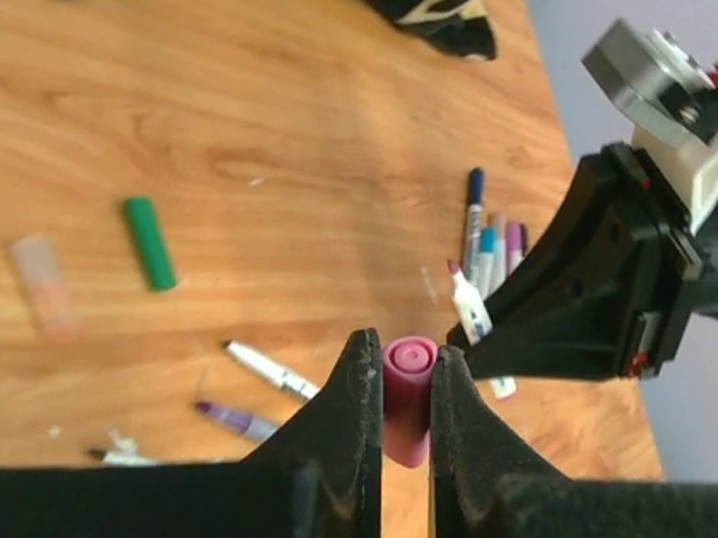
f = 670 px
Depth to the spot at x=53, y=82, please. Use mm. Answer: 295 mm
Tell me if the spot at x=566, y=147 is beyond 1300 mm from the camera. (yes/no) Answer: No
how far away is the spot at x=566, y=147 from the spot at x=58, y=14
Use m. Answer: 0.619 m
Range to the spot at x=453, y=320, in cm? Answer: 48.0 cm
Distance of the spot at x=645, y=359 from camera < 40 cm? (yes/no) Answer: Yes
